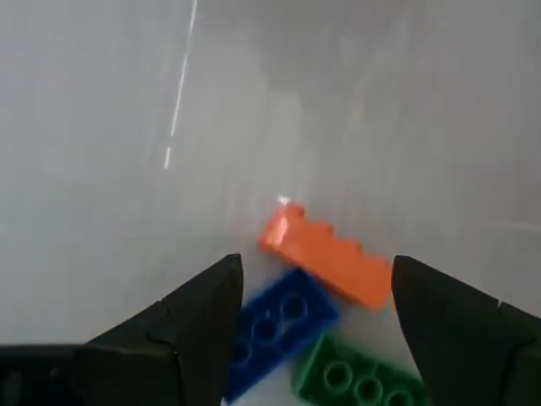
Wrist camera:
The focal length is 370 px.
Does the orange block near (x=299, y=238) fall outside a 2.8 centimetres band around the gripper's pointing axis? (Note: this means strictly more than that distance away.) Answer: Nope.
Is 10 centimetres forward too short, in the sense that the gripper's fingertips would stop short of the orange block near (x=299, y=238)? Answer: Nope.
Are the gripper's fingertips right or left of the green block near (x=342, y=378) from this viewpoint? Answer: Left.
